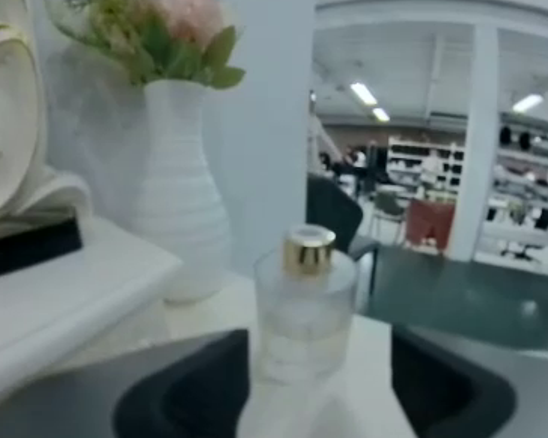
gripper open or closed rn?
Open, the fingers are apart.
How far back from the lens is the bottle at 304,313? In cm, please. Digits only.
11.3
Compute the norm of the vector from the bottle at 304,313 to the spot at pixel 441,122. In cm, please. Digits only.
476.1
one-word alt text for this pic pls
Gripper
Along the viewing direction, how far away is the spot at pixel 437,179? In cm, please. Digits only.
322.3
Give the depth of the spot at pixel 419,264 relative to the camera. In cm, please. Digits only.
192.1
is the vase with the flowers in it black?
No, it's white.
